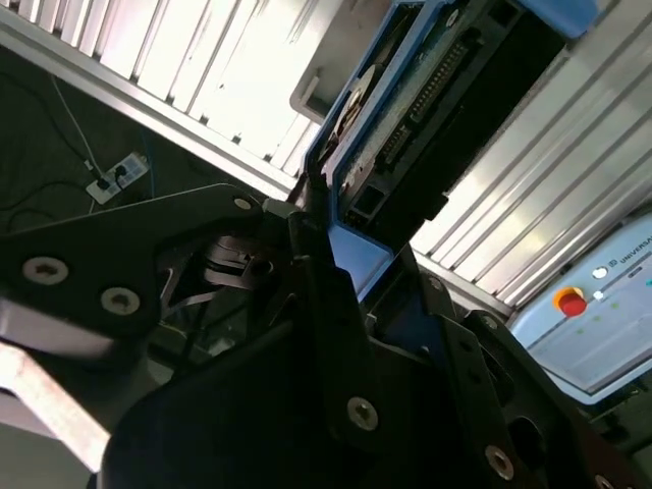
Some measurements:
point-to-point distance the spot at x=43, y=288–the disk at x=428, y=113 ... 0.091 m.
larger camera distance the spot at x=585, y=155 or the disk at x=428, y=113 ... The spot at x=585, y=155.
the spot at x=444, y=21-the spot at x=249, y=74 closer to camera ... The spot at x=444, y=21.
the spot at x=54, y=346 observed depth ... 0.061 m.
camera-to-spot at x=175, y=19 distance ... 0.391 m.
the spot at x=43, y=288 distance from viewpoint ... 0.061 m.
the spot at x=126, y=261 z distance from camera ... 0.074 m.
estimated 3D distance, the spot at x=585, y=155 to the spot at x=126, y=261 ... 0.517 m.
